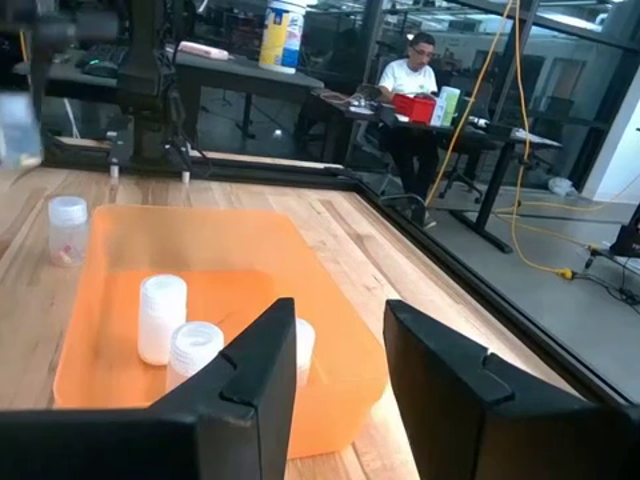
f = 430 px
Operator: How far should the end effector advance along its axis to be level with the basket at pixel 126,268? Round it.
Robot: 29 centimetres.
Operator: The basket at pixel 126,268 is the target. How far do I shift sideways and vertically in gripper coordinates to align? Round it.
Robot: Left by 19 centimetres, then down by 12 centimetres.
